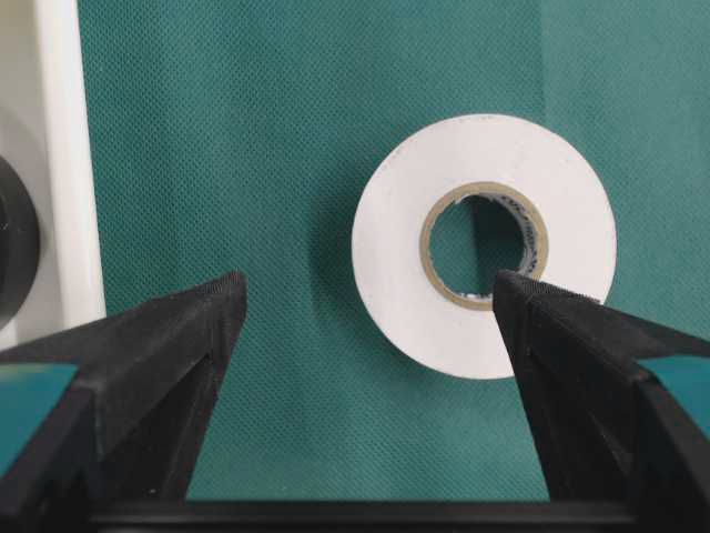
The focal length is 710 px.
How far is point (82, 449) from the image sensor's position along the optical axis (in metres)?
0.096

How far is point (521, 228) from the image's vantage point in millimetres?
219

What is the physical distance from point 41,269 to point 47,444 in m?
0.139

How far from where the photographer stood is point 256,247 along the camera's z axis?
0.218 m

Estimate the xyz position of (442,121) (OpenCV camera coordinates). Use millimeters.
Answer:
(28, -40, 201)

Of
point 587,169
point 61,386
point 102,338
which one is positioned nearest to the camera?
point 61,386

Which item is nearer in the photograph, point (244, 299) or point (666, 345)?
point (666, 345)

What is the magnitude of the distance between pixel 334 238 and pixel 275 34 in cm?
6.5

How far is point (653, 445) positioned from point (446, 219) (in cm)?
13.8

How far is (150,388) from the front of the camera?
0.376ft

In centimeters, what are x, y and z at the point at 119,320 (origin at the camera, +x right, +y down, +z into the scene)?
(-4.0, 1.0, 12.5)

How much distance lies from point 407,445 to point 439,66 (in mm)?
118

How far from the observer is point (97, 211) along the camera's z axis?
0.715 feet

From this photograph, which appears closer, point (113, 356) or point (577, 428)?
point (113, 356)

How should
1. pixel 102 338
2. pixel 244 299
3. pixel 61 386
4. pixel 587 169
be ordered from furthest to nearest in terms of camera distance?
pixel 587 169 > pixel 244 299 > pixel 102 338 > pixel 61 386

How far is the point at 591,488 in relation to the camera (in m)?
0.120

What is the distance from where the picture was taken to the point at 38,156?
216 millimetres

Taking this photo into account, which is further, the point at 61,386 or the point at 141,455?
the point at 141,455

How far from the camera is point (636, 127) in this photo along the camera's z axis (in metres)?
0.220

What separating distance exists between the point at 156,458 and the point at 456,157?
0.387 ft

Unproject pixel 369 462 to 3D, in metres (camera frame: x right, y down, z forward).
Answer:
(0.008, 0.062, 0.219)

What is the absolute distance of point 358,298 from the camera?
0.220 m

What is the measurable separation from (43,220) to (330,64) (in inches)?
3.94
